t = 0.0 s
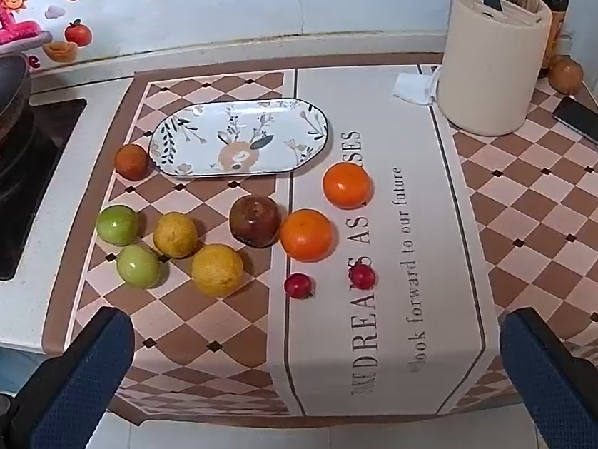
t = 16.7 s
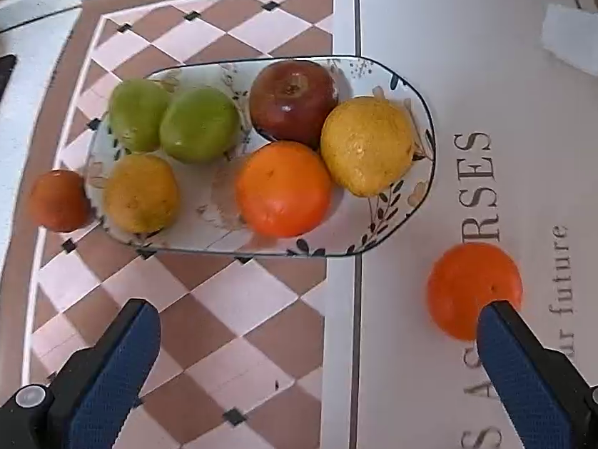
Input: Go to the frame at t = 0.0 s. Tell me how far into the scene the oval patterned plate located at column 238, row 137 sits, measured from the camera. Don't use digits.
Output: twenty-seven inches
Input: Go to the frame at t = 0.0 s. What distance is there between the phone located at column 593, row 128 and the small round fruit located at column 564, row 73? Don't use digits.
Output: five inches
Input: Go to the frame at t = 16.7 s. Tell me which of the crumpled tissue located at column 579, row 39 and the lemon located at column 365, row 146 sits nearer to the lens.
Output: the lemon
